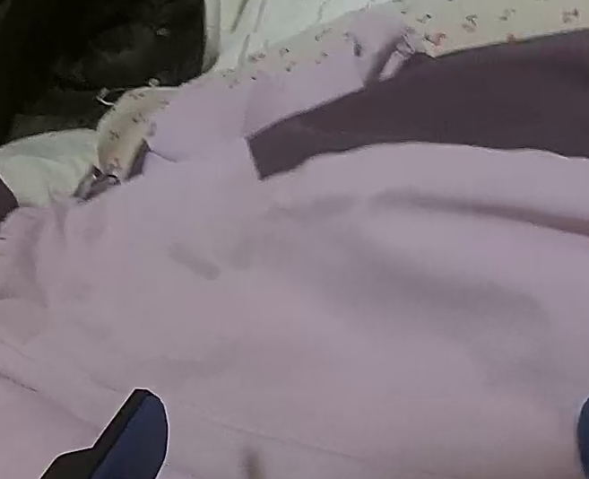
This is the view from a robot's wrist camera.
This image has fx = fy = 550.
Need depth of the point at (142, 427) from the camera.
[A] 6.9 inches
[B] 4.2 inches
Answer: [B]
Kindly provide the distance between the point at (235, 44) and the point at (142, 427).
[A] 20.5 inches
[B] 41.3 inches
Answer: [A]
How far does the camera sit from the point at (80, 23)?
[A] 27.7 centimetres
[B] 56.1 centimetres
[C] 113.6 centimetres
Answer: [B]
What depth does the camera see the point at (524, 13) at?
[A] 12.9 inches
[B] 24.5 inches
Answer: [A]
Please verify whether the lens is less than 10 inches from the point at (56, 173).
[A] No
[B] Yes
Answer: [A]
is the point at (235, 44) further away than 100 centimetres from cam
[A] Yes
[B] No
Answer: [B]
